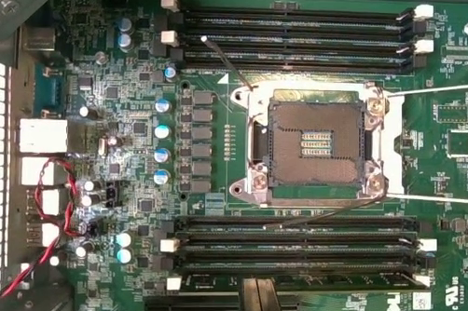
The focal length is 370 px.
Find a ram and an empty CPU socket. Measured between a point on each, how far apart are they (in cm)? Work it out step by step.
Ram: at (341, 279), depth ≈ 20.8 cm
Empty CPU socket: at (312, 144), depth ≈ 22.4 cm
Difference in the image plane ≈ 7.8 cm
Depth difference = 22.4 - 20.8 = 1.6 cm
Distance = √(difference in the image plane² + depth difference²) = √(7.8² + 1.6²) = 8.0 cm
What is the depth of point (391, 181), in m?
0.216
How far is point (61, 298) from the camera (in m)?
0.204
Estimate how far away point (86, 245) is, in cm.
21.2
